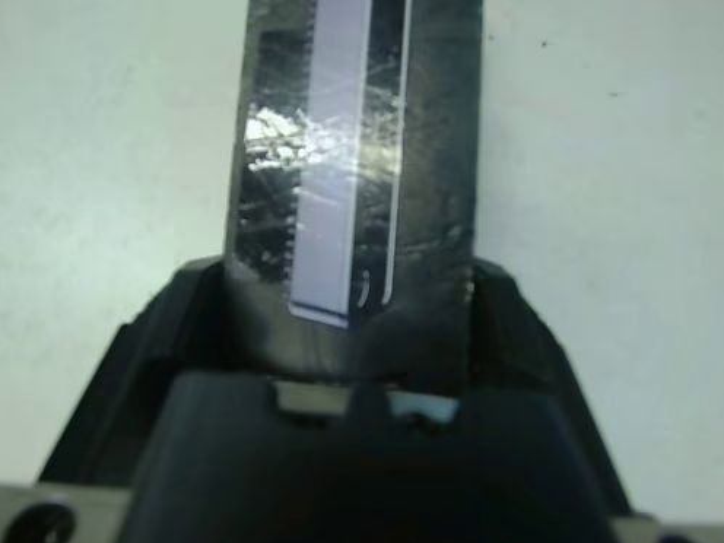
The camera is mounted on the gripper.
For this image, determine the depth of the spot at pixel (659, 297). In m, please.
0.165

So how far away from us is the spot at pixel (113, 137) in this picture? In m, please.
0.145

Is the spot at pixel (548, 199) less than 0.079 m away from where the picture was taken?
No.

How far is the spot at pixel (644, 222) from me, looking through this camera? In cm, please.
17.5

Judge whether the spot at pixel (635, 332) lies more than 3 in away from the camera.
Yes.

